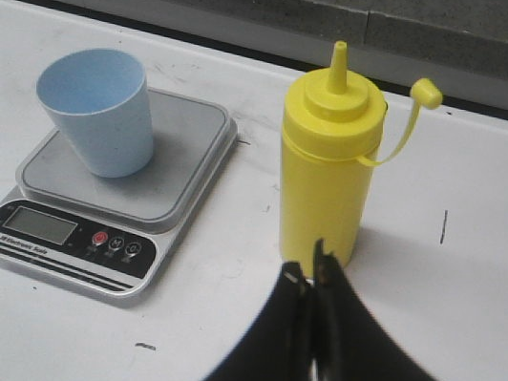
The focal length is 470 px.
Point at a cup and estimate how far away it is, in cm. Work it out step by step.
Location: (92, 92)
Endpoints: (87, 49), (102, 175)
Apparent span = √((102 − 87)² + (175 − 49)²) = 127 px
True span ≈ 9.7 cm
Depth = focal length × true span ÷ apparent span = 470 × 9.7 ÷ 127 = 35.9 cm
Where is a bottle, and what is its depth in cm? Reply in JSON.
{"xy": [334, 107], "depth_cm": 25.4}
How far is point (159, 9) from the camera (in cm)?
56.6
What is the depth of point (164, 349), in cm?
33.3
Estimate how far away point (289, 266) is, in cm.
10.7
